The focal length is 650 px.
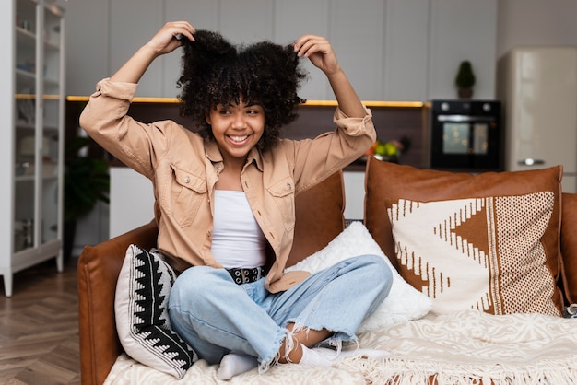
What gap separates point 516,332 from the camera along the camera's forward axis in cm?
181

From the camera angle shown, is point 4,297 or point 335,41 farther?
point 335,41

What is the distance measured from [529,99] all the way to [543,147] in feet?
1.28

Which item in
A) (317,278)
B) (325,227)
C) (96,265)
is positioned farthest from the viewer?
(325,227)

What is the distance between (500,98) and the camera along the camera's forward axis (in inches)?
215

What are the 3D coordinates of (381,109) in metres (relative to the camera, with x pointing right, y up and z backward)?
(0.82, 0.74, -5.80)

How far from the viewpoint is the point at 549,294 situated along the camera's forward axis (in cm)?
202

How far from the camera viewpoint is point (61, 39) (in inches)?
178

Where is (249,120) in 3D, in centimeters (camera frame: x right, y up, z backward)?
(-11, 20, -183)

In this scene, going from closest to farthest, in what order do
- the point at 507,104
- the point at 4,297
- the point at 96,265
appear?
the point at 96,265 < the point at 4,297 < the point at 507,104

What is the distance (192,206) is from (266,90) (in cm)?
39

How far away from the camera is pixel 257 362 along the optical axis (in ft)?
5.11

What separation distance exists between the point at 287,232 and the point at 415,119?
4.13 meters

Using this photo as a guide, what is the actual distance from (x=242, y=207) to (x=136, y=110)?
4.21 metres

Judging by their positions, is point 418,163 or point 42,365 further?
point 418,163

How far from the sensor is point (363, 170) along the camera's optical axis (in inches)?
136

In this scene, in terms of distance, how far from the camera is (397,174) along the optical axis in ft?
7.32

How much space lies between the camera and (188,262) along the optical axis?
1744 millimetres

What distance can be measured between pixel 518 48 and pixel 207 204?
13.2 feet

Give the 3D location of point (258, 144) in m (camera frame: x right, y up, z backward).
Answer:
(-0.09, 0.14, -1.95)

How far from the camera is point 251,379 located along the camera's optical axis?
148 centimetres

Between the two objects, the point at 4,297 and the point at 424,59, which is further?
the point at 424,59

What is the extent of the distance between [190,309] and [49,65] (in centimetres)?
341
